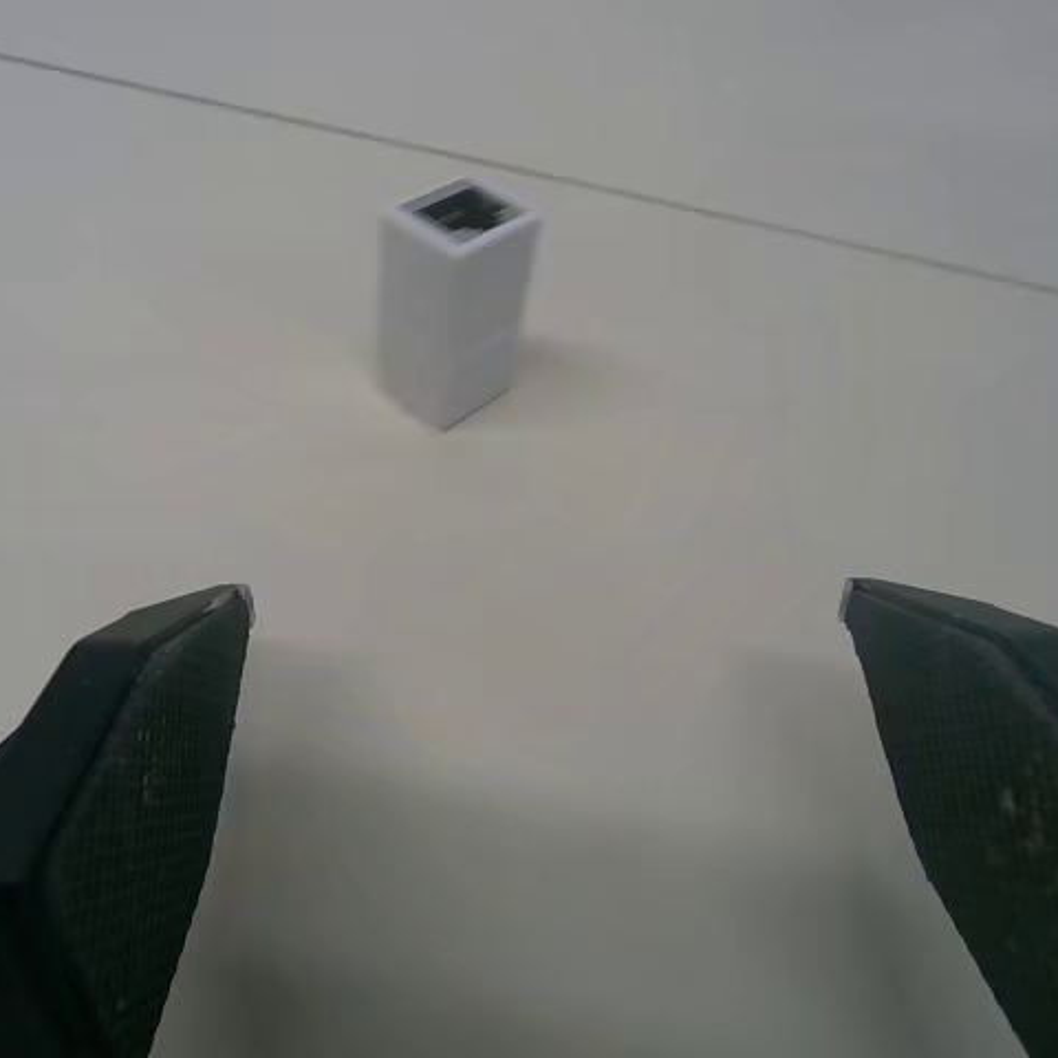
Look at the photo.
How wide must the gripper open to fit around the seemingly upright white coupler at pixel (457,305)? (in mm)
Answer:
About 25 millimetres
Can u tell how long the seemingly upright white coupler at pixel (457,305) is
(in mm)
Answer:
About 43 millimetres
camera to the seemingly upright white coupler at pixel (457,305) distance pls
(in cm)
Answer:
About 13.9 centimetres
